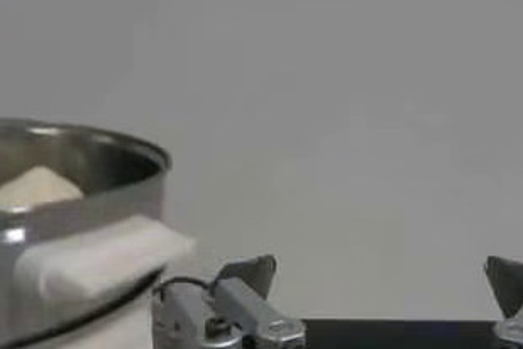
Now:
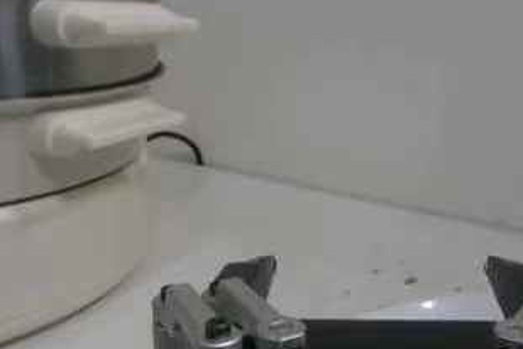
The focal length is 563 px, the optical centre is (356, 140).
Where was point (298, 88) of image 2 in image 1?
[315, 244]
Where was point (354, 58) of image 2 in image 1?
[373, 219]
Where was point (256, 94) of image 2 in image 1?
[273, 244]
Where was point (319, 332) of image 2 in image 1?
on the gripper
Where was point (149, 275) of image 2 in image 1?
out of view
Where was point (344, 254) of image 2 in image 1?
out of view
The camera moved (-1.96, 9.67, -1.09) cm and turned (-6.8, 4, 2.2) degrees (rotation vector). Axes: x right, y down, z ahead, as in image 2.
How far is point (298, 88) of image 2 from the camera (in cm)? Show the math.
Same point in image 1: (315, 244)
Lens distortion: small
Corrected for the turn = (315, 244) rotated by (6.8, -4, -2.2) degrees = (279, 179)
Shift in y = 179 - 88 = 91 px
Pixels from centre = 179 - 140 = 39 px
Depth = (focal length * move down - pixels from centre * move ahead) / shift = (563 * 9.67 - 39 * (-1.09)) / 91 = (5444.21 - (-42.51)) / 91 = 5486.72 / 91 = 60.3 cm
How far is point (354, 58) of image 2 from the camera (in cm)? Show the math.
Same point in image 1: (373, 219)
Lens distortion: small
Corrected for the turn = (373, 219) rotated by (6.8, -4, -2.2) degrees = (335, 152)
Shift in y = 152 - 58 = 94 px
Pixels from centre = 152 - 140 = 12 px
Depth = (focal length * move down - pixels from centre * move ahead) / shift = (563 * 9.67 - 12 * (-1.09)) / 94 = (5444.21 - (-13.08)) / 94 = 5457.29 / 94 = 58.1 cm
